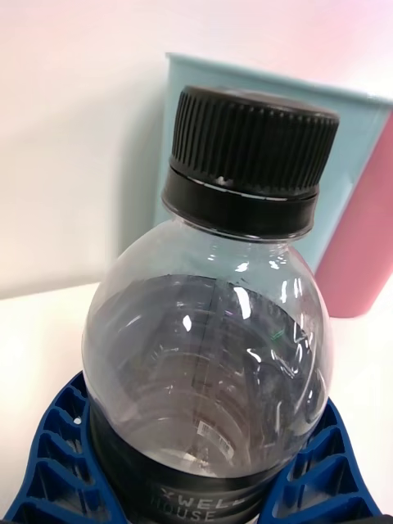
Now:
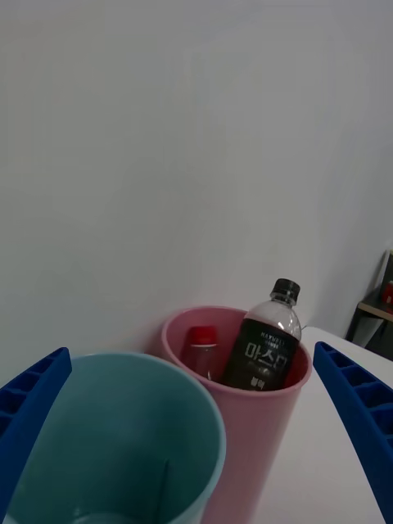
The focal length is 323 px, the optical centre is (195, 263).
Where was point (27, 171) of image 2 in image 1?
out of view
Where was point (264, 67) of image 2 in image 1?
out of view
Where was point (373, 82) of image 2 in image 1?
out of view
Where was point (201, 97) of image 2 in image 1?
out of view
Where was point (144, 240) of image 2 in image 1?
out of view
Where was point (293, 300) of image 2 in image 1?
out of view
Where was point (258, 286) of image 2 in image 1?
out of view
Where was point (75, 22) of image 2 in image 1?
out of view
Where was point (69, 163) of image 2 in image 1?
out of view
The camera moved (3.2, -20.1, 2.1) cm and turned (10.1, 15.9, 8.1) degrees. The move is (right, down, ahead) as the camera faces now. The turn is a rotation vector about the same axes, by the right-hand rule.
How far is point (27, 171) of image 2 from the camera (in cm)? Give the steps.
In image 1: out of view, so can't triangulate
Depth by eye ≈ 22.1 cm
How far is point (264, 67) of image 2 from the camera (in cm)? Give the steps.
In image 1: out of view, so can't triangulate
Depth by eye ≈ 37.2 cm
